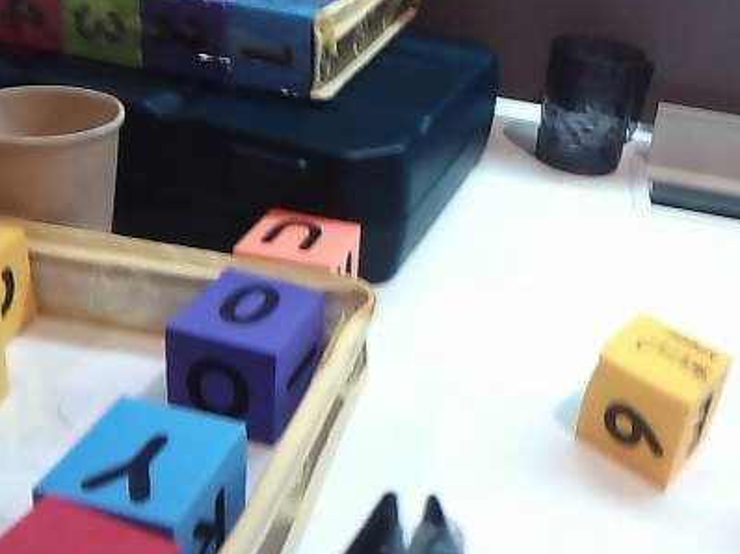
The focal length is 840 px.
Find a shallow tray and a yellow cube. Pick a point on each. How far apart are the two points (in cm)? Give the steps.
Shallow tray: at (298, 456), depth ≈ 30.6 cm
Yellow cube: at (651, 396), depth ≈ 37.3 cm
Offset in the image plane ≈ 14.1 cm
Depth offset = 37.3 - 30.6 = 6.7 cm
Distance = √(offset in the image plane² + depth offset²) = √(14.1² + 6.7²) = 15.6 cm
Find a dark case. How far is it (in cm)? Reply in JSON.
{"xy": [317, 140], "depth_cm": 46.1}
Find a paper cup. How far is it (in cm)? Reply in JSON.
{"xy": [39, 153], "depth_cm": 40.8}
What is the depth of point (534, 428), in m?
0.408
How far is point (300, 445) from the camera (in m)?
0.310
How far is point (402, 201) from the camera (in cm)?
48.2
